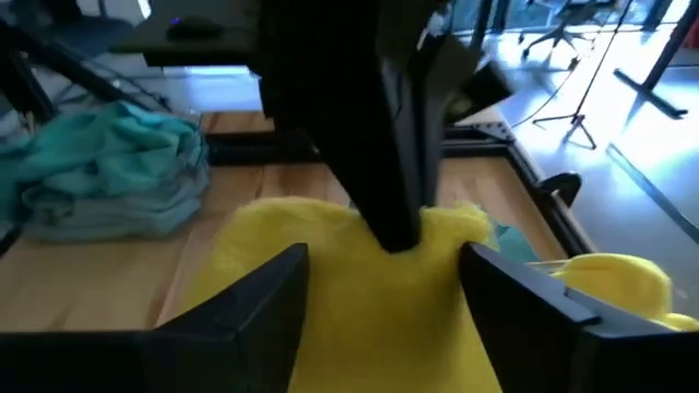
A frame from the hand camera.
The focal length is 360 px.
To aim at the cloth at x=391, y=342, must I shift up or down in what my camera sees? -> Down.
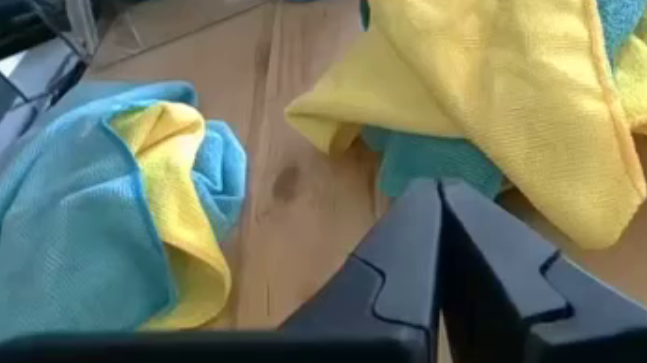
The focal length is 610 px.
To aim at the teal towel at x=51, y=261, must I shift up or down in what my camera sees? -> Down.
